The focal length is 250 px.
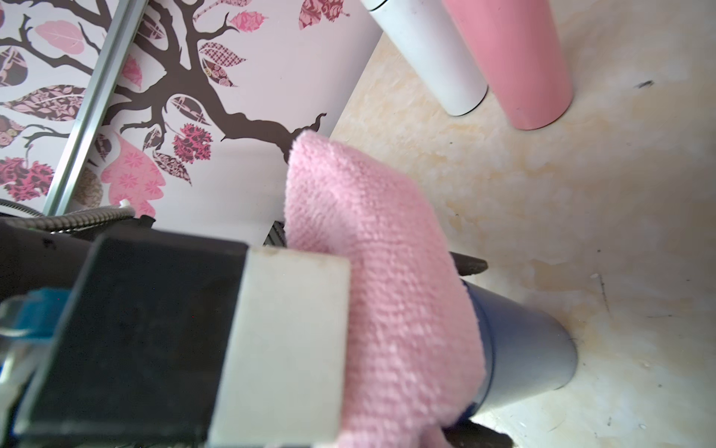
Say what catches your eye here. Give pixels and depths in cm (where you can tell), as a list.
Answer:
- tabletop (580, 194): 25.2 cm
- blue-grey thermos (523, 349)
- pink cloth (387, 271): 5.5 cm

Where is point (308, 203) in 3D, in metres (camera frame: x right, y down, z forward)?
(-0.011, -0.003, 0.068)

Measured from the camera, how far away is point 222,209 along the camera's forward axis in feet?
2.18

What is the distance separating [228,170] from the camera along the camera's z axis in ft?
2.10

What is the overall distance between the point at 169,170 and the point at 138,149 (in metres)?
0.07

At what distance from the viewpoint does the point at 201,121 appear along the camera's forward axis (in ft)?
1.89

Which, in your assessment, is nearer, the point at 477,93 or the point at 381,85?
the point at 477,93

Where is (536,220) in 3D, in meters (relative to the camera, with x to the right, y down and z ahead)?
(0.204, 0.005, 0.272)

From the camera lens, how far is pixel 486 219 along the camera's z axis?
310 millimetres

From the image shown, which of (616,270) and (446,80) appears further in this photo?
(446,80)

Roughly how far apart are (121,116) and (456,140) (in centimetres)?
64.2

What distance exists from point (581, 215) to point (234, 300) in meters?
0.32

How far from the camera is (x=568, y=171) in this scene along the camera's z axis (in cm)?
26.5

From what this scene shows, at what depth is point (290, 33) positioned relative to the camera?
0.60 m

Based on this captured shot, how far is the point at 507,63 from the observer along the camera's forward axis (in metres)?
0.23

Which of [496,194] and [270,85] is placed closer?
[496,194]

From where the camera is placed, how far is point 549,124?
29.3 centimetres

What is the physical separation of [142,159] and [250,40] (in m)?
0.34
